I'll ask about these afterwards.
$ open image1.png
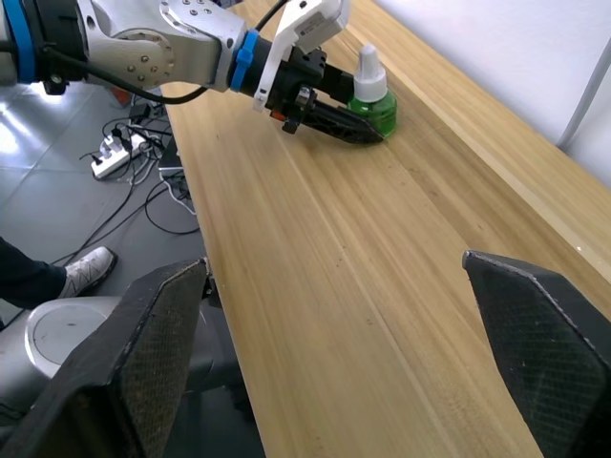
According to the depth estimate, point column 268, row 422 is 26 cm from the camera.
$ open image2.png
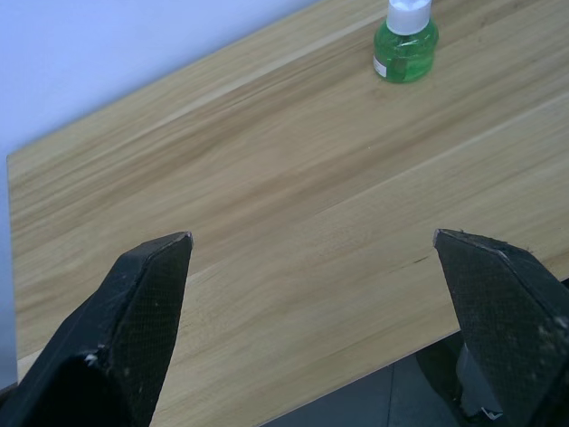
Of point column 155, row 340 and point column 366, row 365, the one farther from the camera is point column 366, row 365.
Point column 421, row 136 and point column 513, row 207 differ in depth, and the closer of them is point column 513, row 207.
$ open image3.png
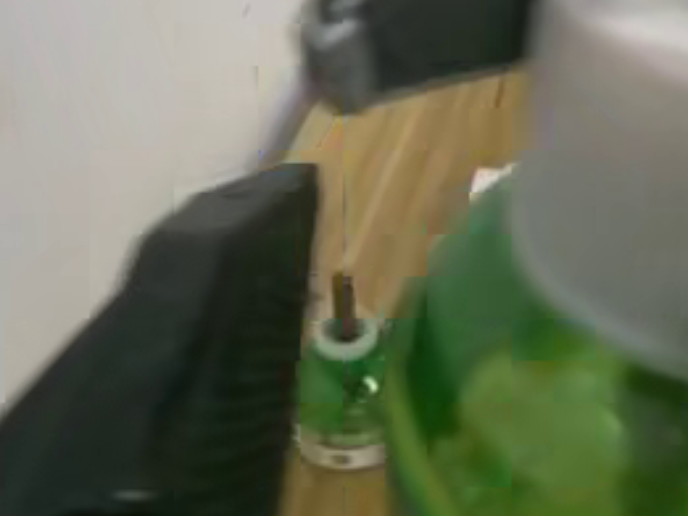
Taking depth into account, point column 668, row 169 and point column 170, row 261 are 4 cm apart.
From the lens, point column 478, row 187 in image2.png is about 23 cm away.
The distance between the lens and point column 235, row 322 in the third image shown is 8 cm.
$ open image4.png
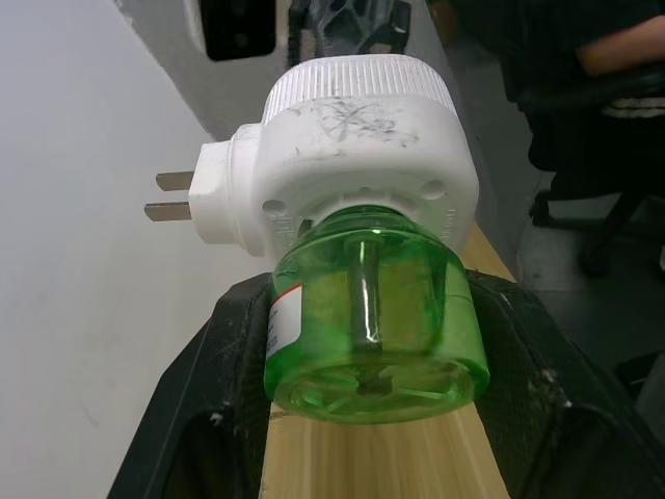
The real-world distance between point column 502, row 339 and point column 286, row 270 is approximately 4 cm.
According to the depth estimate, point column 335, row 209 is 8 cm from the camera.
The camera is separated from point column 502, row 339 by 7 cm.
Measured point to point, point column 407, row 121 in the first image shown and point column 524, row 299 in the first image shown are 33 cm apart.
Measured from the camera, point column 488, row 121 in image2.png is 25 cm away.
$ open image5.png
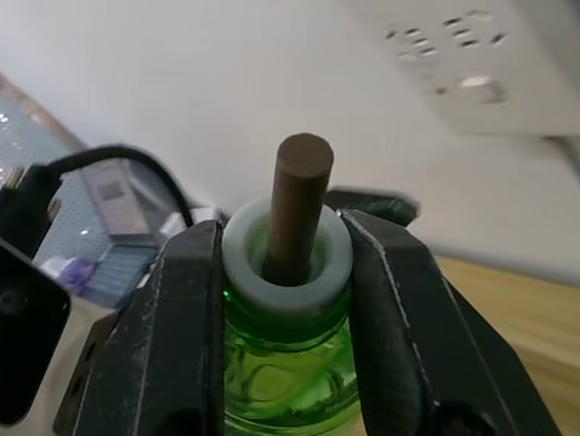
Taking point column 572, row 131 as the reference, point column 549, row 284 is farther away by 21 cm.
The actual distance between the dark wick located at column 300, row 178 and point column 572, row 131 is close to 22 cm.
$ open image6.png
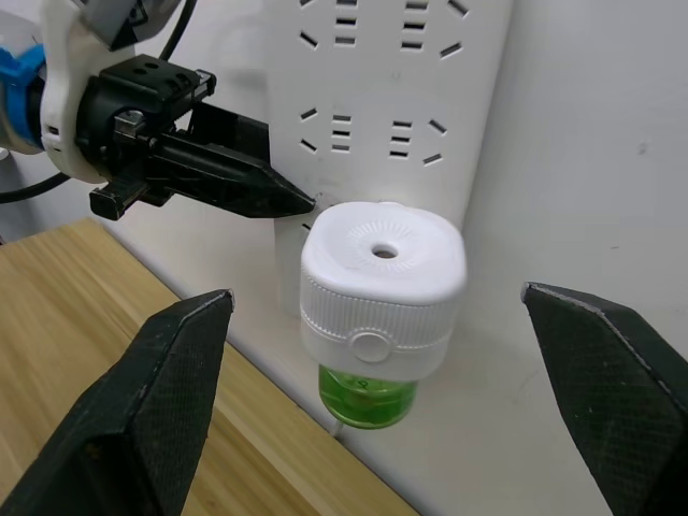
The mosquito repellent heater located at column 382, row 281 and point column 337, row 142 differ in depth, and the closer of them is the mosquito repellent heater located at column 382, row 281.
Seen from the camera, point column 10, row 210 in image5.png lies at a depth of 17 cm.
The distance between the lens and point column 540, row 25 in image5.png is 21 cm.
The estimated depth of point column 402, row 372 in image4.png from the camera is 7 cm.
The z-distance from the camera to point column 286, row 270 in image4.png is 8 cm.
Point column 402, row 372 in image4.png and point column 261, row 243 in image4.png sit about 5 cm from each other.
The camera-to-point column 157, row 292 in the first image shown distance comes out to 8 cm.
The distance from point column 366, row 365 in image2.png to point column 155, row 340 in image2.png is 17 cm.
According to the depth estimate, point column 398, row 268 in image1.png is 30 cm from the camera.
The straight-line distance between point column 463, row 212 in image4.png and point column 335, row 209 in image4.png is 3 cm.
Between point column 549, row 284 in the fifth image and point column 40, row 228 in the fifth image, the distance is 40 cm.
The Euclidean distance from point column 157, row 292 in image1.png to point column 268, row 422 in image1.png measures 22 cm.
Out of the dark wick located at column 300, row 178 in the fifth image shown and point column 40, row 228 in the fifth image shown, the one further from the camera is point column 40, row 228 in the fifth image shown.
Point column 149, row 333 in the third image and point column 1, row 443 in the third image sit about 1 cm from each other.
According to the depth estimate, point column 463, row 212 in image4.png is 9 cm from the camera.
